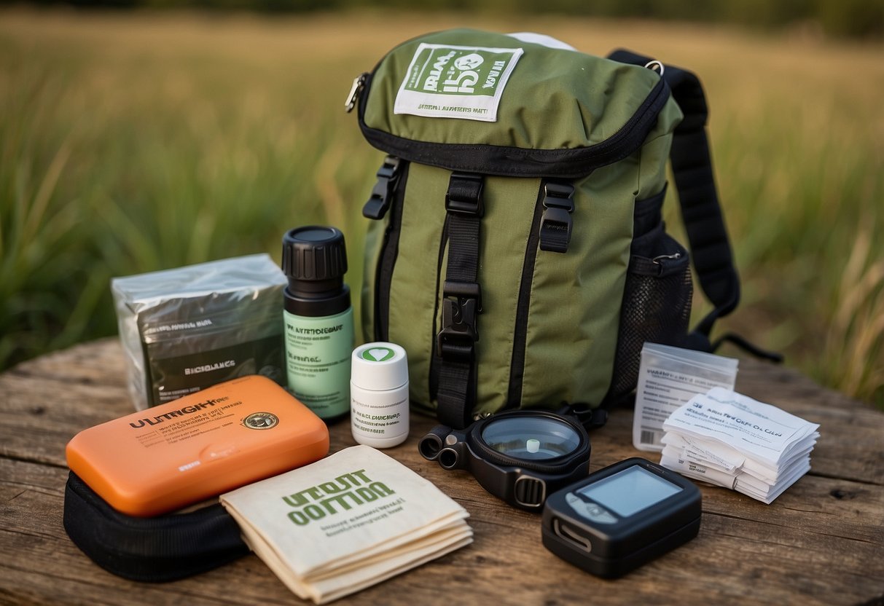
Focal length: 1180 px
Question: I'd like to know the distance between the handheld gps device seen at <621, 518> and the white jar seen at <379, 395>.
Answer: 0.239 meters.

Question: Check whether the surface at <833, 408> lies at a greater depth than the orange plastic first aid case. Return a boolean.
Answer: True

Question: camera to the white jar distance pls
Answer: 0.991 meters.

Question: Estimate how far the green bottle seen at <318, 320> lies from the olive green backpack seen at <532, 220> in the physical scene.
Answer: 0.202 meters.

